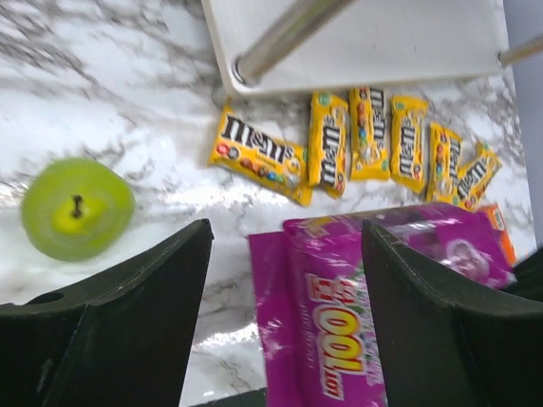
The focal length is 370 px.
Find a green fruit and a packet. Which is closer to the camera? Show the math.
Green fruit: pixel (77, 207), depth ≈ 22.1 cm
Packet: pixel (273, 162), depth ≈ 38.3 cm
Compare the depths: 22.1 < 38.3
Answer: green fruit
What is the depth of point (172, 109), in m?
0.355
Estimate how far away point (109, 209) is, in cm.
24.7
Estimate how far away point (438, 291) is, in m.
0.079
